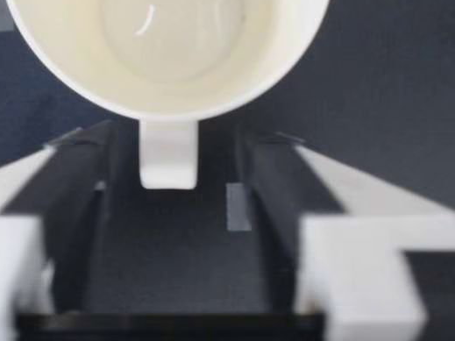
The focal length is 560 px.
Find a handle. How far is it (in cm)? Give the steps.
Position in the image: (167, 154)
Edges: (138, 154), (197, 154)
Span in pixels = 197 - 138 = 59 px
Real span ~ 1.6 cm
Distance = focal length * real span / span in pixels = 560 * 1.6 / 59 = 15.2 cm
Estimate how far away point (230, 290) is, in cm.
22.5
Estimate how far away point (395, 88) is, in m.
0.219
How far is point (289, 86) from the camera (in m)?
0.219
